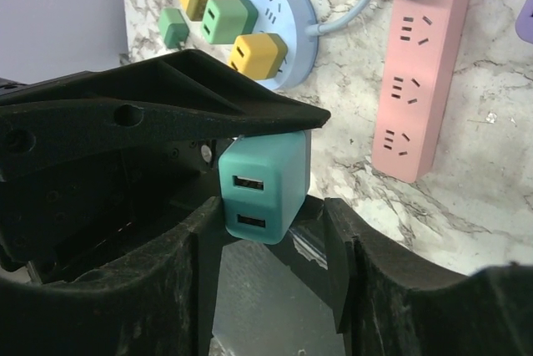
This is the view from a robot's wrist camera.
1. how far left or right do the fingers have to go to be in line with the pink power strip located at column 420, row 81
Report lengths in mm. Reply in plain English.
In the left-right direction, the pink power strip located at column 420, row 81 is displaced from the claw by 99 millimeters right.
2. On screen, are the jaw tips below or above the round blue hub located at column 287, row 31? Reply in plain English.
The jaw tips appear below the round blue hub located at column 287, row 31 in the frame.
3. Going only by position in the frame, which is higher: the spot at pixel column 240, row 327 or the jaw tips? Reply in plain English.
In the frame, the jaw tips appear higher than the spot at pixel column 240, row 327.
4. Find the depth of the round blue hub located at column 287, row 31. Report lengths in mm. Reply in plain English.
The range from the camera to the round blue hub located at column 287, row 31 is 339 millimeters.
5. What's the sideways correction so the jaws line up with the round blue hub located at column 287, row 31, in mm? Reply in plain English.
Compared with the fingertips, the round blue hub located at column 287, row 31 sits off to the side by 4 millimeters right.
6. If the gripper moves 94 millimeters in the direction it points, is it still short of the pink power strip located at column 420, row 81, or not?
yes
